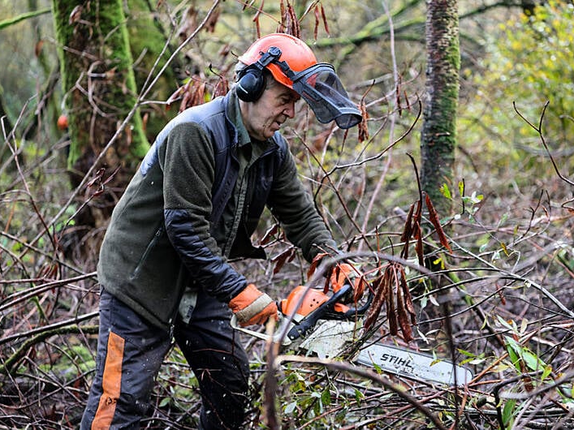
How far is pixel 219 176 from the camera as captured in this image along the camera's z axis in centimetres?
285

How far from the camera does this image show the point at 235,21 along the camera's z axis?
18.4 m

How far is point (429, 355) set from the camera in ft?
8.92

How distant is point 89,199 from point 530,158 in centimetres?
656

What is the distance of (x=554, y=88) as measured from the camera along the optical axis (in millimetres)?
7757

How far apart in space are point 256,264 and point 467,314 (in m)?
1.62

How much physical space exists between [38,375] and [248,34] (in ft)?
18.6

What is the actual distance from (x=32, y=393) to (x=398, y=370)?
8.03ft

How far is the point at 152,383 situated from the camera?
2.86 metres

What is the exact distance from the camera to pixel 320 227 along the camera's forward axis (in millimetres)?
3250

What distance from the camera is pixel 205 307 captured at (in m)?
3.13

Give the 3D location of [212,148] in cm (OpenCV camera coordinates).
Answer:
(-34, -30, 276)

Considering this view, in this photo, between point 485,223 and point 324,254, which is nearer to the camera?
point 324,254

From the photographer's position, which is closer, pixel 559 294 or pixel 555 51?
pixel 559 294

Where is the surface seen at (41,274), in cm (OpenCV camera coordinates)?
(-169, 41, 420)

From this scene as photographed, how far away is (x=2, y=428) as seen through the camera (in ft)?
10.8

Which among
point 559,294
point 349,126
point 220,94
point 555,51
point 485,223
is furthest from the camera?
point 555,51

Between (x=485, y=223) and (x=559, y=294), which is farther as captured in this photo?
(x=485, y=223)

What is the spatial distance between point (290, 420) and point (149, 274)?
0.92 metres

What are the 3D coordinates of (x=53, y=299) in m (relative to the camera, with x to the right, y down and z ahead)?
(-1.69, 0.61, 4.42)

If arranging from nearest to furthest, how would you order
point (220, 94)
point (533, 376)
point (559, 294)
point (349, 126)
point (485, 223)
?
1. point (533, 376)
2. point (349, 126)
3. point (220, 94)
4. point (559, 294)
5. point (485, 223)

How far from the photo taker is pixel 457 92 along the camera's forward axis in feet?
12.3

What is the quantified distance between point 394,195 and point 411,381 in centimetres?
441
